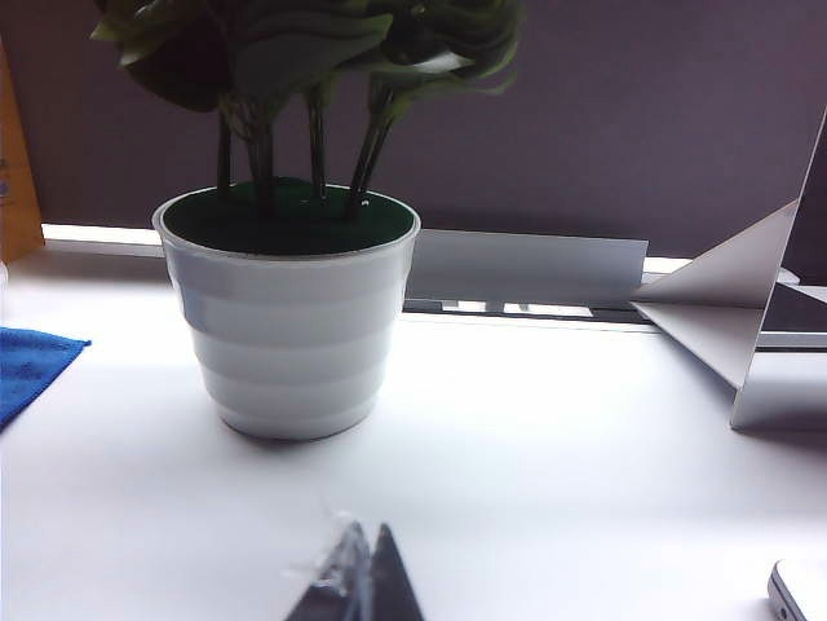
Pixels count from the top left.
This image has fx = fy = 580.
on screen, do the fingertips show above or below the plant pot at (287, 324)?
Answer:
below
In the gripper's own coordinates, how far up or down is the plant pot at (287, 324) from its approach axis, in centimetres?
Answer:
8.3 cm down
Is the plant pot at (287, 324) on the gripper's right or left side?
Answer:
left
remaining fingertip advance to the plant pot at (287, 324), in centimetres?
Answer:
21.4 cm
